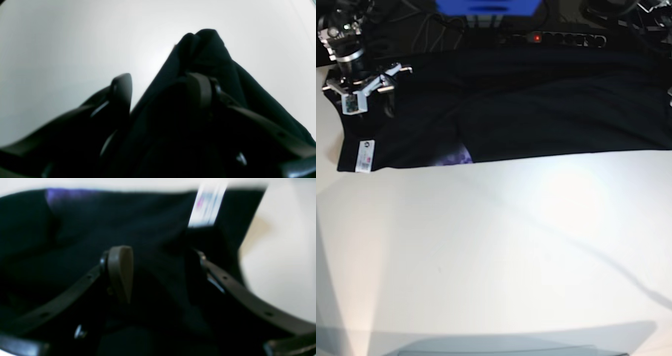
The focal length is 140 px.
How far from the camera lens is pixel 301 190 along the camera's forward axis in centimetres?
19.2

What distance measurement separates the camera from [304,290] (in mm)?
154

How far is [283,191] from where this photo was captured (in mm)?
192

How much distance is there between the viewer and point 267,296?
0.154 m

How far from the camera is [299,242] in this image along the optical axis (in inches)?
6.69

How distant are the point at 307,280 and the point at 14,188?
1.393ft

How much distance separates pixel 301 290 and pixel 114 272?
0.207 meters

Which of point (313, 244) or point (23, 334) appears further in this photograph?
point (313, 244)

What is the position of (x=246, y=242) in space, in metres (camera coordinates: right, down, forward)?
(0.112, -0.031, 0.171)

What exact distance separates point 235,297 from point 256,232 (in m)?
0.155

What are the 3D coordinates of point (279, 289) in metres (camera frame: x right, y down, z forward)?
(0.141, 0.025, 0.156)

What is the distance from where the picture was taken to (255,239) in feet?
0.565

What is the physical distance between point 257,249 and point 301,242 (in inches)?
2.32

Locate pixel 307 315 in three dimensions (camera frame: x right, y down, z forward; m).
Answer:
(0.166, 0.054, 0.147)

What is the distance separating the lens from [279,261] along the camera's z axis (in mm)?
164

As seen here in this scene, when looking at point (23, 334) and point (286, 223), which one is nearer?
point (23, 334)

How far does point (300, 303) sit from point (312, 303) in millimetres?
15

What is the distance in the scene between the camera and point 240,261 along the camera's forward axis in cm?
16.5

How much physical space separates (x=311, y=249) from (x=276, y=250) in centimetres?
4.6

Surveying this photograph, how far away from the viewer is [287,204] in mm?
185
